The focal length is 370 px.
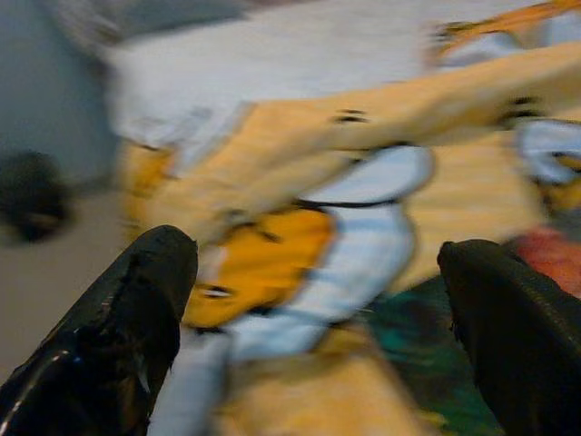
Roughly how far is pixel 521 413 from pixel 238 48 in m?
0.92

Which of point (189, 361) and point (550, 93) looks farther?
point (550, 93)

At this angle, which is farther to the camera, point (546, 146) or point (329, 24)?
point (329, 24)

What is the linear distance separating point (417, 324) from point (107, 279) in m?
0.19

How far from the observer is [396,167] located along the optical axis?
314 mm

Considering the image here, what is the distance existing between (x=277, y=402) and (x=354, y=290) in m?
0.08

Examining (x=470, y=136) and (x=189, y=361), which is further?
(x=470, y=136)

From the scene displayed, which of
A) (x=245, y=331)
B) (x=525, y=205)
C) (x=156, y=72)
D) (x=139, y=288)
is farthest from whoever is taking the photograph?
(x=156, y=72)

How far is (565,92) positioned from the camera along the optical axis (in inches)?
12.93

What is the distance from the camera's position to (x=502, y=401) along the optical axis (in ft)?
0.24

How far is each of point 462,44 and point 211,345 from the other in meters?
0.50

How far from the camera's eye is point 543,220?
27.0 cm

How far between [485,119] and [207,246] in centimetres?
26.7

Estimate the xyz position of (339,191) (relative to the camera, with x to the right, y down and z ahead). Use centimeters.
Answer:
(4.4, -2.1, 31.3)

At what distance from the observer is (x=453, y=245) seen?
0.10 metres

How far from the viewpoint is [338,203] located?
0.30m

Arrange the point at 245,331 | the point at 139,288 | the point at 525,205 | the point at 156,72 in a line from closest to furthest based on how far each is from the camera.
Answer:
the point at 139,288
the point at 245,331
the point at 525,205
the point at 156,72

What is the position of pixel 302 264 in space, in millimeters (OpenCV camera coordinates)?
(10, 34, 261)

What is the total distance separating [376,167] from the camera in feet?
1.05

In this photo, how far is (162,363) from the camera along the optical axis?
7.6 centimetres

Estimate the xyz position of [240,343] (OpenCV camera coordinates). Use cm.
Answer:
(-2.8, 7.5, 21.9)

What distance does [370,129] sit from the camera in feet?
1.06

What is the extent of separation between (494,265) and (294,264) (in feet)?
0.62
